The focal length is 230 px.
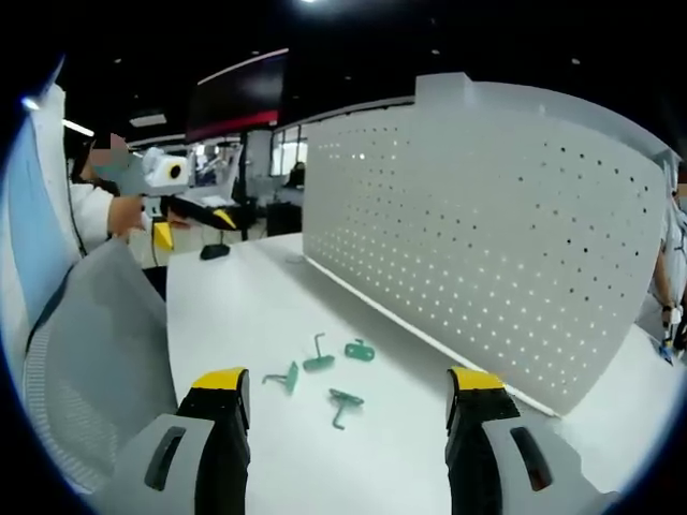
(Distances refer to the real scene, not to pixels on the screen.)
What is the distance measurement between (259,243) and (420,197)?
1.906 feet

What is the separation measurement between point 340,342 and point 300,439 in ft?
0.57

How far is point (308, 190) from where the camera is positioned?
0.56 m

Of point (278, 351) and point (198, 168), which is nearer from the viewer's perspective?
point (278, 351)

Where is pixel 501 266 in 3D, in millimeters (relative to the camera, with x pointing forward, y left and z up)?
(241, -196, -1)

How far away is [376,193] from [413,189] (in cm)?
8.0

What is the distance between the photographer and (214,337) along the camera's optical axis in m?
0.31

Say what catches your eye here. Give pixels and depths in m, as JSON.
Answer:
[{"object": "white perforated mounting plate", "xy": [483, 258], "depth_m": 0.260}]

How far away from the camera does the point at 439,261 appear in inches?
12.45

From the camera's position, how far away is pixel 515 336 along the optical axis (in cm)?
23.3

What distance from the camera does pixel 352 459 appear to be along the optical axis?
0.17m

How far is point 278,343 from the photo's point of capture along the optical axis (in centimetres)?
32.2

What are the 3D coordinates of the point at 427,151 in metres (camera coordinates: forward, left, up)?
(0.289, -0.118, 0.167)

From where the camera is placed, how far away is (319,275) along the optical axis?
0.56 metres

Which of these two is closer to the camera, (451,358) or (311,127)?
(451,358)

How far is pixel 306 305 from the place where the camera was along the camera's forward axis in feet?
1.41

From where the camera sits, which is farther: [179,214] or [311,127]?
[311,127]

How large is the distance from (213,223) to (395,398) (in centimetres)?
37.7
